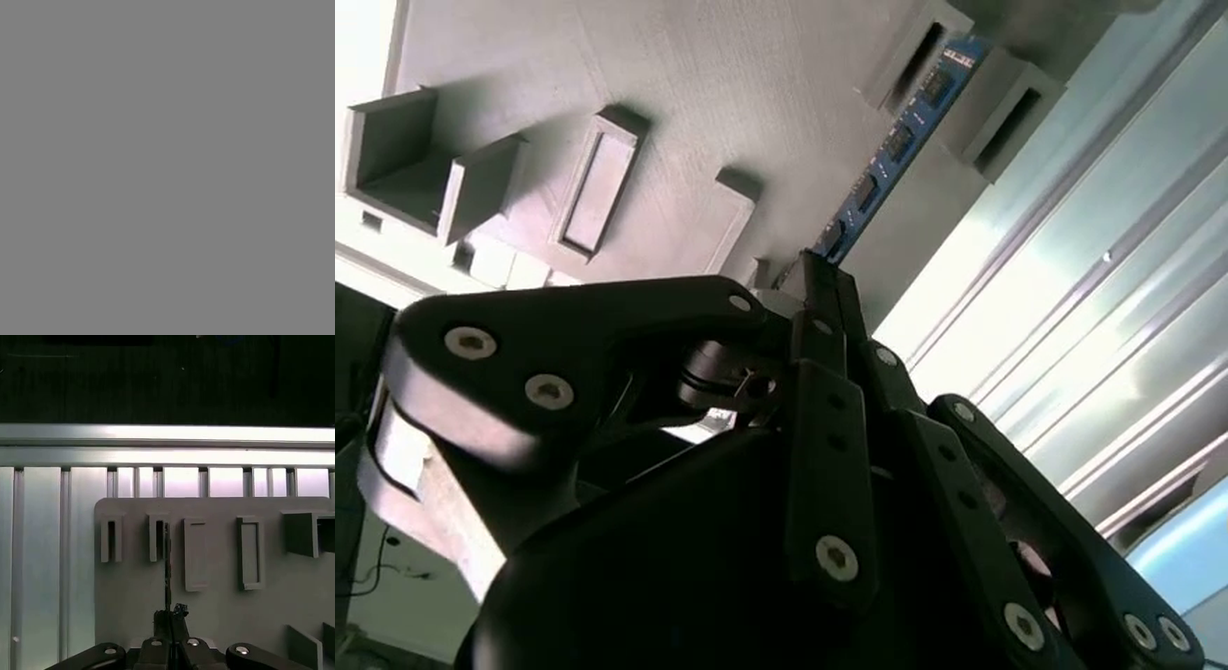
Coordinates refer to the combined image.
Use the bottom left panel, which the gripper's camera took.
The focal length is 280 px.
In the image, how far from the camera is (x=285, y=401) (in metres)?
1.124

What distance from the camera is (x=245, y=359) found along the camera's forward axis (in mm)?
1111

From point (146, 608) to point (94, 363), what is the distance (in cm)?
104.0

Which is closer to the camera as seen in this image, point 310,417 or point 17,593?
point 17,593

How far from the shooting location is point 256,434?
25.0 cm

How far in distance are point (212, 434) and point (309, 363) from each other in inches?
45.90

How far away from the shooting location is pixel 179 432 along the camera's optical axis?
9.51 inches

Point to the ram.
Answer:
[167,570]

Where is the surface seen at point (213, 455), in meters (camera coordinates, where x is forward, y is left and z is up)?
(0.246, -0.040, 0.041)

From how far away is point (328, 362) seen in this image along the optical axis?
1.164 m

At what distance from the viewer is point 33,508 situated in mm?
225

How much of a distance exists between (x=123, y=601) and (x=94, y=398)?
955 millimetres

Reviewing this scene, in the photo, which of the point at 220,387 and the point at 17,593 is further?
the point at 220,387

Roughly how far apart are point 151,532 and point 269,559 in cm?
10.6

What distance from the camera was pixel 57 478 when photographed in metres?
0.229

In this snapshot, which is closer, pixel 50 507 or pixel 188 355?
pixel 50 507

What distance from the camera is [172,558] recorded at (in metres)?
0.229

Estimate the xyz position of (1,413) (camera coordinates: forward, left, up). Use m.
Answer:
(0.985, 0.616, 0.330)
